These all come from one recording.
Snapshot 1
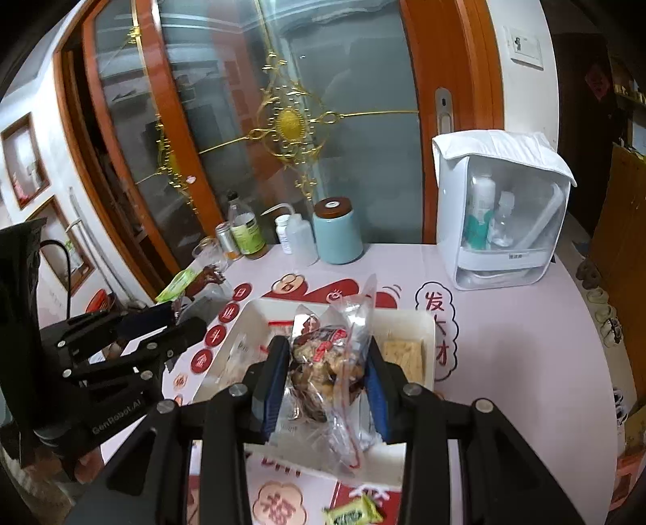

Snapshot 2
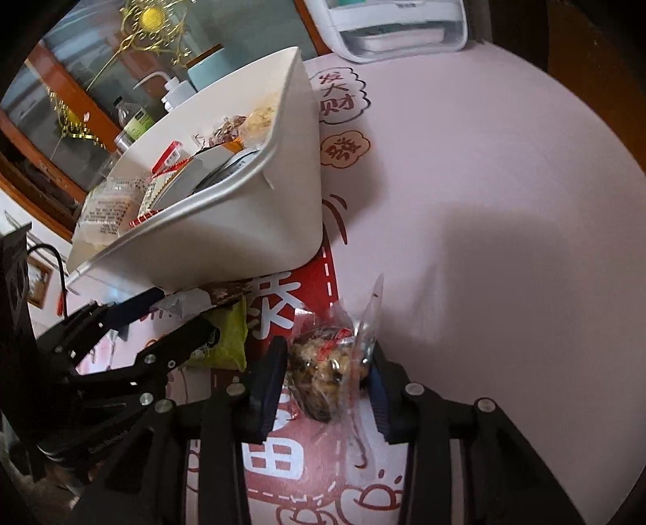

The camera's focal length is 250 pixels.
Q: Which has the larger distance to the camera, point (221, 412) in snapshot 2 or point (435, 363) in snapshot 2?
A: point (435, 363) in snapshot 2
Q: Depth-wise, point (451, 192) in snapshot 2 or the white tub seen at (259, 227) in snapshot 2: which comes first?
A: white tub seen at (259, 227) in snapshot 2
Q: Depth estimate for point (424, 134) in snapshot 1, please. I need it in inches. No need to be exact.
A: 17
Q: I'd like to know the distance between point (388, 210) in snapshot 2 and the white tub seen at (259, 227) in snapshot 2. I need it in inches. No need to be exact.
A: 4
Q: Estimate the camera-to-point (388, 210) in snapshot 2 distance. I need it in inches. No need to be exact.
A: 6
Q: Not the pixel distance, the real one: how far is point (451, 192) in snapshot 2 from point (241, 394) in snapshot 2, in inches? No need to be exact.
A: 7
